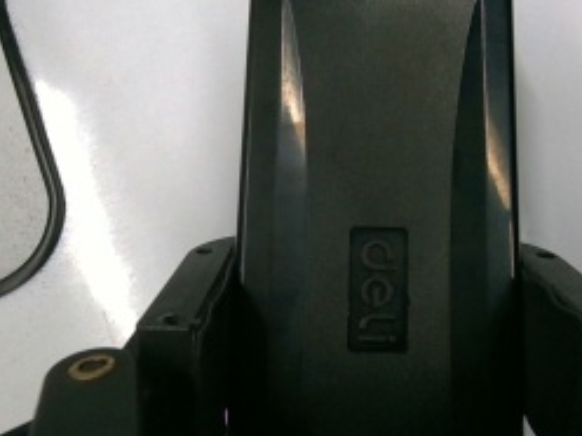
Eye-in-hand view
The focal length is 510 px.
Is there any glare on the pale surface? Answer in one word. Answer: Yes
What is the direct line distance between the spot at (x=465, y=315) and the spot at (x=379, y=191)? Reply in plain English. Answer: About 2.3 cm.
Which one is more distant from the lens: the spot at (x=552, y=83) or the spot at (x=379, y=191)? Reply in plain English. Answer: My answer is the spot at (x=552, y=83).
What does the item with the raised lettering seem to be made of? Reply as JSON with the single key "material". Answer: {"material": "plastic"}
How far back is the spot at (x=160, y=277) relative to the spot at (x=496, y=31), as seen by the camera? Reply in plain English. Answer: My estimate is 3.5 cm.
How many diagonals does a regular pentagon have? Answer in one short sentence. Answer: A regular pentagon has five diagonals.
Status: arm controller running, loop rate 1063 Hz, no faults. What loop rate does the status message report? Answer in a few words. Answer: 1063 Hz
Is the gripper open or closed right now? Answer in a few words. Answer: Open, jaws apart
